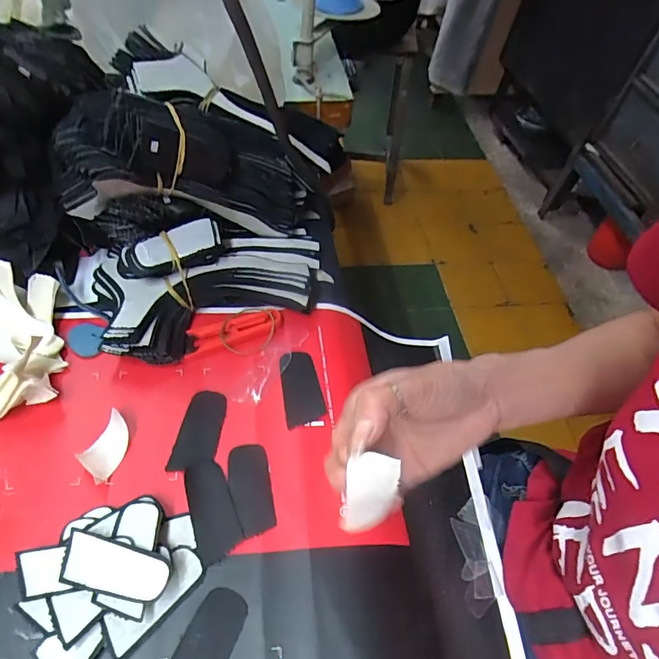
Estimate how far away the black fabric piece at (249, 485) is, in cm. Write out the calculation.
Endpoints: (243, 445), (257, 536)
Real size ≈ 6.9 cm
Size in pixels = √((257 − 243)² + (536 − 445)²) = 92 px
Focal length ≈ 470 px
Distance = focal length × real size ÷ size in pixels = 470 × 6.9 ÷ 92 = 35.2 cm
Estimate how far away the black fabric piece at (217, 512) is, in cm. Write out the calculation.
Endpoints: (195, 464), (224, 557)
Real size ≈ 7.1 cm
Size in pixels = √((224 − 195)² + (557 − 464)²) = 97 px
Distance = focal length × real size ÷ size in pixels = 470 × 7.1 ÷ 97 = 34.4 cm
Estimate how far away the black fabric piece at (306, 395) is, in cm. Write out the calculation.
Endpoints: (293, 351), (307, 426)
Real size ≈ 6.5 cm
Size in pixels = √((307 − 293)² + (426 − 351)²) = 76 px
Distance = focal length × real size ÷ size in pixels = 470 × 6.5 ÷ 76 = 40.2 cm
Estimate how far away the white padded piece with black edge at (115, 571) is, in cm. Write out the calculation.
Endpoints: (65, 552), (167, 582)
Real size ≈ 6.7 cm
Size in pixels = √((167 − 65)² + (582 − 552)²) = 106 px
Distance = focal length × real size ÷ size in pixels = 470 × 6.7 ÷ 106 = 29.7 cm
